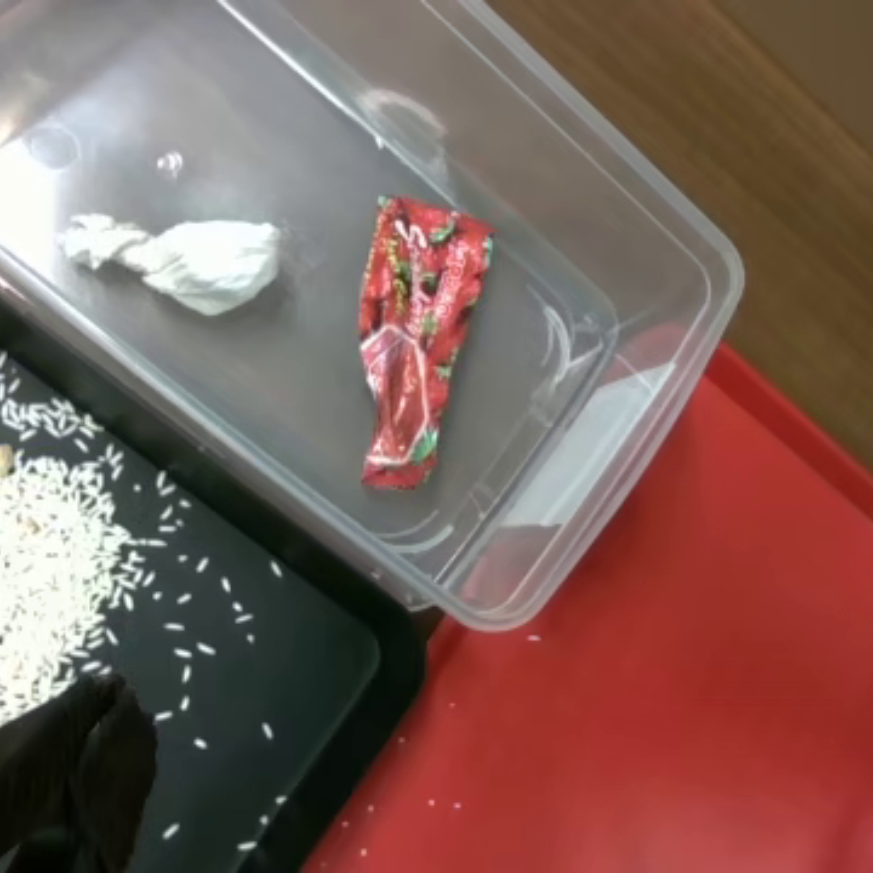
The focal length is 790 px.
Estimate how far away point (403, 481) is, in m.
0.33
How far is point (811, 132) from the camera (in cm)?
49.8
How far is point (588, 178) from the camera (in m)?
0.33
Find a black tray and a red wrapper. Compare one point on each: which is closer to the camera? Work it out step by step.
Black tray: pixel (323, 680), depth ≈ 31.9 cm
Red wrapper: pixel (432, 250), depth ≈ 36.3 cm
Depths: 31.9 < 36.3
Answer: black tray
